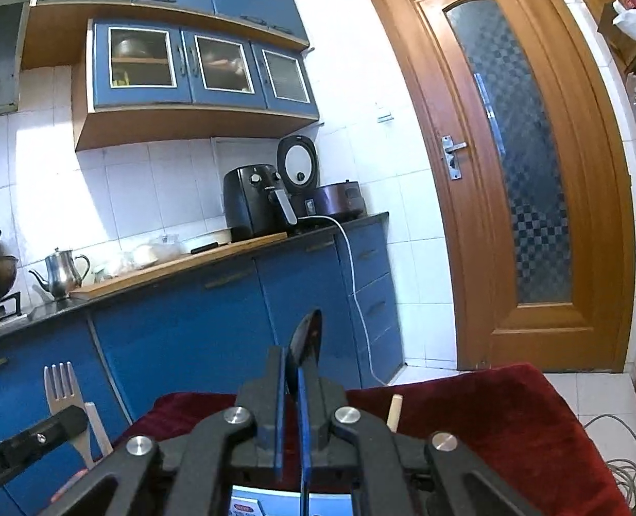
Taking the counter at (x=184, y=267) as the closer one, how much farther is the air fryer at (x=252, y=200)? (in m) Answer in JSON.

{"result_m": 0.448}

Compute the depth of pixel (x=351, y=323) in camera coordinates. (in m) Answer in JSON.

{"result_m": 1.196}

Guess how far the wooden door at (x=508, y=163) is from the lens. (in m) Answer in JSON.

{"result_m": 1.029}

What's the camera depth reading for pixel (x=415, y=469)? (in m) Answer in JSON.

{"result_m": 0.062}

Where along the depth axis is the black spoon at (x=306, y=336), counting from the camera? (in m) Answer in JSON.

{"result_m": 0.119}

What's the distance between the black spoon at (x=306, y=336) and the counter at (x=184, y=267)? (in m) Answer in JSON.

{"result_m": 0.624}

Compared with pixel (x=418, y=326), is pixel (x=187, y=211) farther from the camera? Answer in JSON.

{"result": false}

